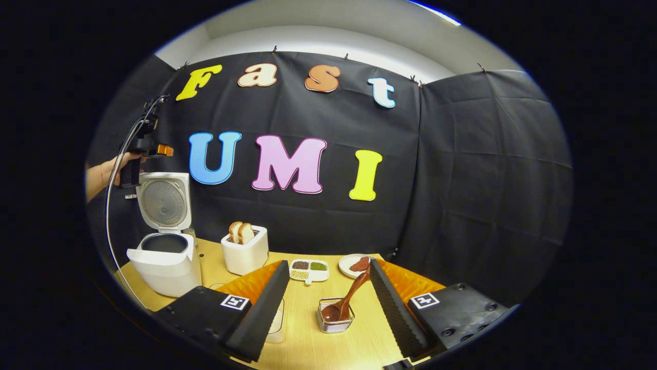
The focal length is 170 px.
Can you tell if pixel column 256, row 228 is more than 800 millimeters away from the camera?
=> No.
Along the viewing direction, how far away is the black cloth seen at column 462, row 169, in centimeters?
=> About 64.8 centimeters.
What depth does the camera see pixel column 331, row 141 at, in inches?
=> About 32.8 inches.
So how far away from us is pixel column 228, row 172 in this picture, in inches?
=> About 29.6 inches.
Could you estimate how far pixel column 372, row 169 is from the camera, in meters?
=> About 0.884 meters.
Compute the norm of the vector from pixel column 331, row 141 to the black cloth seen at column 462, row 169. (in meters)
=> About 0.730 meters.
